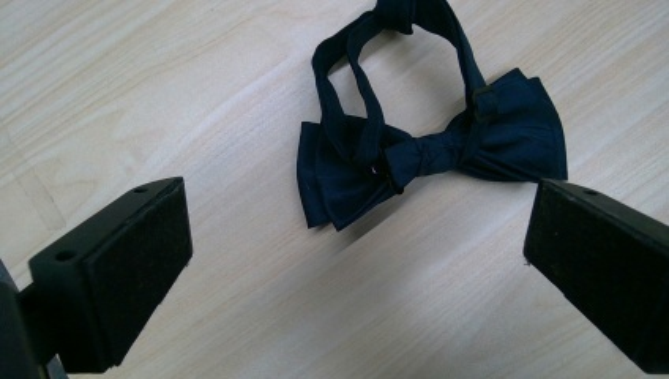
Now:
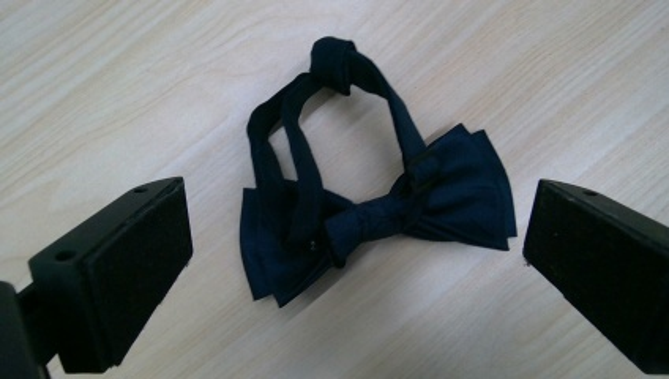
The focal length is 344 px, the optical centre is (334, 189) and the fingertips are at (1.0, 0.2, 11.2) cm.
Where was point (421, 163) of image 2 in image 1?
[484, 96]
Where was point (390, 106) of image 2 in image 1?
[454, 45]
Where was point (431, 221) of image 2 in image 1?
[487, 156]
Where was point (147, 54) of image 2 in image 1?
out of view
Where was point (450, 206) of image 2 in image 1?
[505, 144]
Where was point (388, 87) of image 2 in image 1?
[457, 23]
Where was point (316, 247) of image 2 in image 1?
[377, 172]
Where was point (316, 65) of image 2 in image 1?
[382, 2]
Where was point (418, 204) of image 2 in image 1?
[476, 140]
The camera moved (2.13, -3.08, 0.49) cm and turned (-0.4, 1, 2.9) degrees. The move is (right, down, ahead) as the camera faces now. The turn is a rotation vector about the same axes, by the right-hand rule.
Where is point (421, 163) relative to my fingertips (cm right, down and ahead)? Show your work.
Match in image 1: (484, 96)
Lens distortion: small
With the camera's turn undone = (484, 96) rotated by (0.4, -1, -2.9) degrees = (472, 87)
Parallax in y = 87 - 163 = -76 px
Pixels from centre = 87 - 189 = -102 px
Depth = (focal length * move down - pixels from centre * move ahead) / parallax = (344 * (-3.08) - (-102) * 0.49) / (-76) = (-1059.52 - (-49.98)) / (-76) = -1009.54 / (-76) = 13.3 cm
Right of the camera = (x - centre x) * depth / focal length = (421 - 334) * 13.3 / 344 = 3.4 cm
Down from the camera = (y - centre y) * depth / focal length = (163 - 189) * 13.3 / 344 = -1.0 cm
Offset = (right, down, depth) - fingertips = (3.4, -1.0, 13.3) - (1.0, 0.2, 11.2) = (2.4, -1.2, 2.1) cm
Would closing now pinch that exact spot? no
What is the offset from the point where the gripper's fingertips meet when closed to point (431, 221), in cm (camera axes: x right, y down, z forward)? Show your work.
Match in image 1: (487, 156)
Lens distortion: small
With the camera's turn undone = (487, 156) rotated by (0.4, -1, -2.9) degrees = (478, 146)
Parallax in y = 146 - 221 = -75 px
Pixels from centre = 146 - 189 = -43 px
Depth = (focal length * move down - pixels from centre * move ahead) / parallax = (344 * (-3.08) - (-43) * 0.49) / (-75) = (-1059.52 - (-21.07)) / (-75) = -1038.45 / (-75) = 13.8 cm
Right of the camera = (x - centre x) * depth / focal length = (431 - 334) * 13.8 / 344 = 3.9 cm
Down from the camera = (y - centre y) * depth / focal length = (221 - 189) * 13.8 / 344 = 1.3 cm
Offset = (right, down, depth) - fingertips = (3.9, 1.3, 13.8) - (1.0, 0.2, 11.2) = (2.9, 1.1, 2.6) cm
Would closing now pinch that exact spot? no
